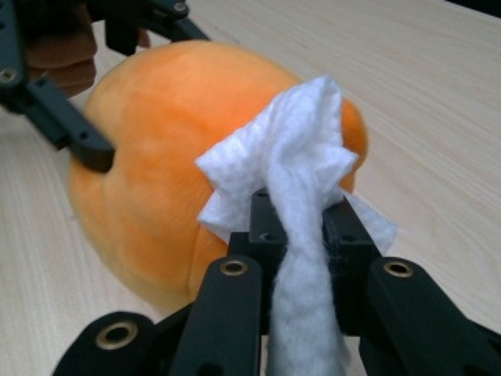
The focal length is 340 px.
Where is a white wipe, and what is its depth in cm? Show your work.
Position in the image: (293, 177)
Edge pixels: (255, 119), (340, 334)
Apparent size = √((340 - 255)² + (334 - 119)²) = 231 px
Real size ≈ 6.0 cm
Depth = focal length · real size / apparent size = 340 · 6.0 / 231 = 8.8 cm
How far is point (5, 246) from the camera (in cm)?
21.1
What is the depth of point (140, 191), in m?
0.123
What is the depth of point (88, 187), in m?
0.133
